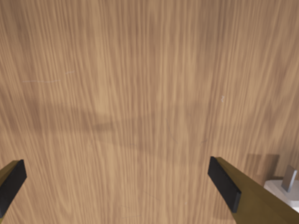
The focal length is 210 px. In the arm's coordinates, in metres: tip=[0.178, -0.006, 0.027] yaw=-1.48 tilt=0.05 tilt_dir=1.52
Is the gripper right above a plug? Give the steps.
Plug: at (298, 192)
Where the gripper would land: (120, 132)
Gap right in the picture ≈ 0.120 m
Gap up in the picture ≈ -0.036 m
Picture right, in the arm's axes = (cos(yaw), sin(yaw)) = (cos(-1.48), sin(-1.48)) = (0.091, -0.996)
Picture up, in the arm's axes = (-sin(yaw), cos(yaw)) = (0.996, 0.091)
Move = gap right * picture right + gap up * picture up = 0.120 * (0.091, -0.996) + (-0.036) * (0.996, 0.091) = (-0.025, -0.123) m
New position = tip + move = (0.178, -0.006) + (-0.025, -0.123) = (0.153, -0.129) m
Length of the move = sqrt((-0.025)^2 + (-0.123)^2) = 0.126 m
Lined up (within 0.02 m)? 0.126 >= 0.02, so no
